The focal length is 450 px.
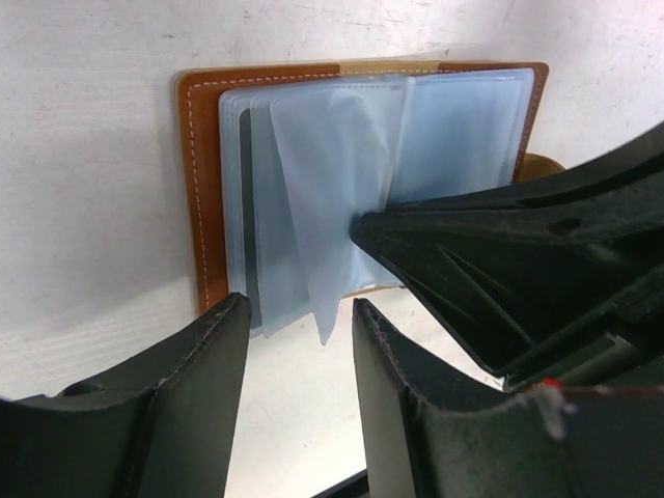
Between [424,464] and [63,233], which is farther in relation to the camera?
[63,233]

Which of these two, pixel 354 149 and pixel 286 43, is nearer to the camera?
pixel 286 43

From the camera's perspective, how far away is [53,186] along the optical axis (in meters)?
0.122

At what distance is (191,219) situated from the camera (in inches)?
5.92

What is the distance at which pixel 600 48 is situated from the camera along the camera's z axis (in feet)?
0.786

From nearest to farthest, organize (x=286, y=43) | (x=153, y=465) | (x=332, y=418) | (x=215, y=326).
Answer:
(x=153, y=465) < (x=215, y=326) < (x=286, y=43) < (x=332, y=418)

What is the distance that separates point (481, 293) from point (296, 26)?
0.111 m

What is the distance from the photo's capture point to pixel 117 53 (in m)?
0.117

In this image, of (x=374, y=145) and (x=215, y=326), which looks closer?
(x=215, y=326)

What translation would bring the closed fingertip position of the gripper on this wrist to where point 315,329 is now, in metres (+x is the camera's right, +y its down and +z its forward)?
(0.003, 0.020, 0.066)

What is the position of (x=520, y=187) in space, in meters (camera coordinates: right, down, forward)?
(0.069, -0.022, 0.167)

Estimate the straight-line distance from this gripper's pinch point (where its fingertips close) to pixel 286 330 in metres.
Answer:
0.059

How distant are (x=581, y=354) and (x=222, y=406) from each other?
111mm

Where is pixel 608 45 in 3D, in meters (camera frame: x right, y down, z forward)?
(0.146, -0.108, 0.242)

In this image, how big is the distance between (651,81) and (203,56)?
28.7 cm

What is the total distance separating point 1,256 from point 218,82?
0.264 feet

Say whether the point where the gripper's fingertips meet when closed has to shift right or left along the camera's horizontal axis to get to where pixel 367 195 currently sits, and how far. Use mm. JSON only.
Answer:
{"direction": "right", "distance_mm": 25}

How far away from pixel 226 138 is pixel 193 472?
0.323 ft

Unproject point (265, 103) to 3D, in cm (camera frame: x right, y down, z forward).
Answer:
(-2.2, -4.7, 14.5)

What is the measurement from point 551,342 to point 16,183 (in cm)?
16.9

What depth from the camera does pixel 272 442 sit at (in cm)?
23.8

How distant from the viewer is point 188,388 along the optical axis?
3.17 inches

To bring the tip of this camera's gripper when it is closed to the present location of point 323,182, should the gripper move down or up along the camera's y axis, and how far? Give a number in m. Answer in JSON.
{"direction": "up", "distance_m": 0.043}

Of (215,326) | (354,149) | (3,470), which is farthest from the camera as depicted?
(354,149)

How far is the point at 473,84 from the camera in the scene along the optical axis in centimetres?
19.1

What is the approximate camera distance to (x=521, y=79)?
20.9 centimetres

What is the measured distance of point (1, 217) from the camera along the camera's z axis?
0.119 m
